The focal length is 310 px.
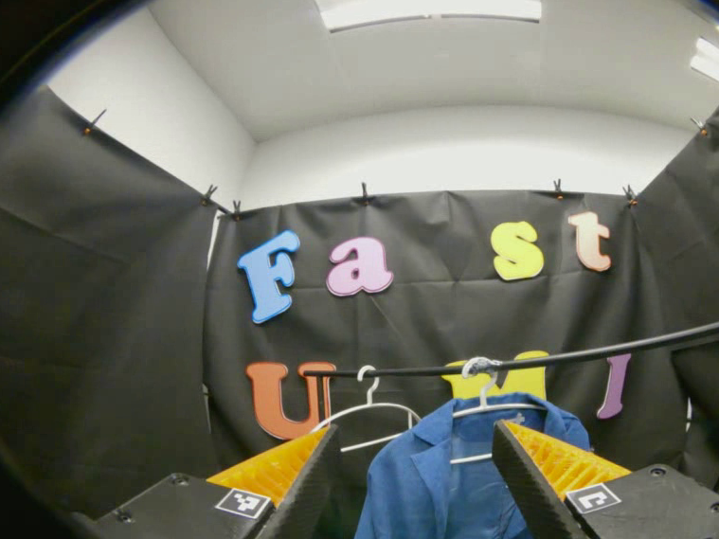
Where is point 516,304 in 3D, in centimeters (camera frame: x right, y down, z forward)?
(47.4, 11.6, 82.1)

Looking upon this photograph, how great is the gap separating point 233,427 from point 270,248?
2.434 feet

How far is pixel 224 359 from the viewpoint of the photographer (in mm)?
944

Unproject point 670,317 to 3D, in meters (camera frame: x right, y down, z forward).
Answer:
(0.948, 0.146, 0.549)

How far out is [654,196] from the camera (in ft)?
2.23

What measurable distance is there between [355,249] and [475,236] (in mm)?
412

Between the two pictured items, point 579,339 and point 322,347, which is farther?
point 322,347

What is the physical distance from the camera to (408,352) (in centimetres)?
85.9

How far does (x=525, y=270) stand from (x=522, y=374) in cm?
37.5

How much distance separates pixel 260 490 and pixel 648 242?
118.9 centimetres

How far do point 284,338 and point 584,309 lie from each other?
3.131 ft

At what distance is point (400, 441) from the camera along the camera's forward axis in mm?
365

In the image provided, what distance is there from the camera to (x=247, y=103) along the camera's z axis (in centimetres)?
218.8

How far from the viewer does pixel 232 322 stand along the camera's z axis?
100.6cm

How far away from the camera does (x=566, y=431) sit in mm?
325

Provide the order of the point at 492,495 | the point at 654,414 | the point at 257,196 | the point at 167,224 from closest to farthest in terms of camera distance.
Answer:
the point at 492,495 → the point at 654,414 → the point at 167,224 → the point at 257,196

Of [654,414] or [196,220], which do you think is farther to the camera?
[196,220]

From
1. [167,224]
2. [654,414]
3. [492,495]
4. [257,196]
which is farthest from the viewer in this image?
[257,196]

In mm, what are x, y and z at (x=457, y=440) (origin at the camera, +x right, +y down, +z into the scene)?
(135, 289, 367)

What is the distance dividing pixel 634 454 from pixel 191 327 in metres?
1.56

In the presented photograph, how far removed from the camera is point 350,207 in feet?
3.81

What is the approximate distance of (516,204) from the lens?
94.0 centimetres
